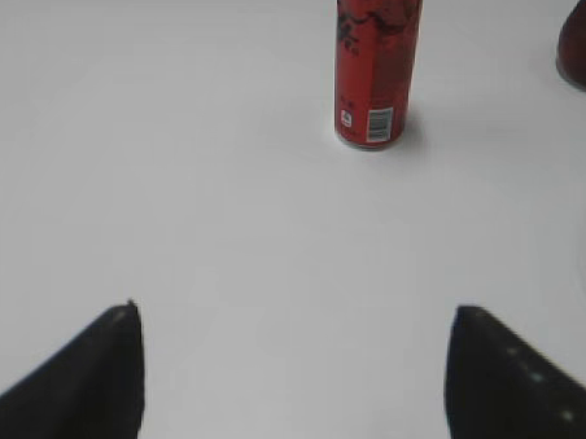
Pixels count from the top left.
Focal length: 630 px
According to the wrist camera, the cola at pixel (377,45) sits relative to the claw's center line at 1 cm up.
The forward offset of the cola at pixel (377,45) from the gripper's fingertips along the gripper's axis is 33 cm.
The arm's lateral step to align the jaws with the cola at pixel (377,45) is 6 cm to the right.
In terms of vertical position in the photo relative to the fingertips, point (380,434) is further down.
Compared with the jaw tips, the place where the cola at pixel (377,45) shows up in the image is higher.
